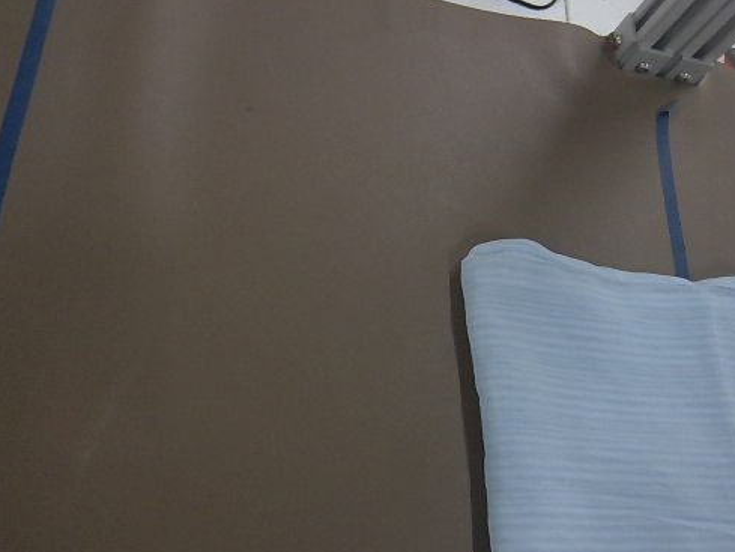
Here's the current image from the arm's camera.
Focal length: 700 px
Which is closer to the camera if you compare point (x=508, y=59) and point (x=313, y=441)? point (x=313, y=441)
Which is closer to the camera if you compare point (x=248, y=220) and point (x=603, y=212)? point (x=248, y=220)
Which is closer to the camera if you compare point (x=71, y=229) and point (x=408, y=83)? point (x=71, y=229)
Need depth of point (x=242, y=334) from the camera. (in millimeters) about 346 mm
